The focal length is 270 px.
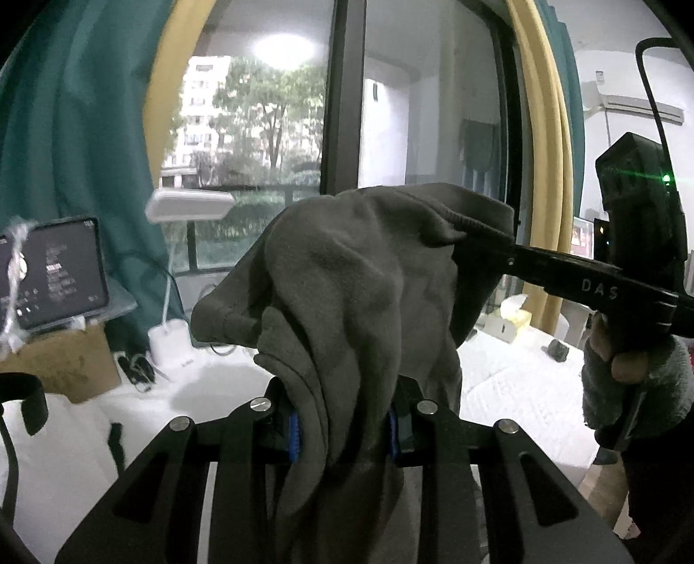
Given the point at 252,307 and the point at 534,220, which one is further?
the point at 534,220

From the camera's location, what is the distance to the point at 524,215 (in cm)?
96.1

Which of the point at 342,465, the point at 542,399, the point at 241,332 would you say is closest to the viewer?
the point at 342,465

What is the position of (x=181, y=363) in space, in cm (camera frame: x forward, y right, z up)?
(41.0, -30.0, -14.6)

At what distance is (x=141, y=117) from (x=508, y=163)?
121.1cm

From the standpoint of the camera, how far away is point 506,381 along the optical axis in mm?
424

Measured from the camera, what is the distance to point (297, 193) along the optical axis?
0.602 meters

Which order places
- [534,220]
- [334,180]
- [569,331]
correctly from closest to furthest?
[334,180], [534,220], [569,331]

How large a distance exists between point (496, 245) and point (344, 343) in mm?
118

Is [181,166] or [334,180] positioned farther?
[334,180]

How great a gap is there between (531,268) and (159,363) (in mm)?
528

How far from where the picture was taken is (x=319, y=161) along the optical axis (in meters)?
0.606

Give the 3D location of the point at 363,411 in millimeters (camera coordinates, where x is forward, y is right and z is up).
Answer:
(85, 6, -44)

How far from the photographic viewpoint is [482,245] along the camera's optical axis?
0.151m

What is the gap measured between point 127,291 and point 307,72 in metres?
0.614

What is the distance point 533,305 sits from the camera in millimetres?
775

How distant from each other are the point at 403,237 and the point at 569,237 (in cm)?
97.5

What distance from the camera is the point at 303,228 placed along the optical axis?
4.20 inches

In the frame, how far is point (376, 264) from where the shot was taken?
108mm

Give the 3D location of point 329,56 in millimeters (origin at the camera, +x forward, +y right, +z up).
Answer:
(520, -44, 584)

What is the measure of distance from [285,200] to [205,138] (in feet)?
0.782

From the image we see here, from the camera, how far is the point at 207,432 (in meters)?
0.066
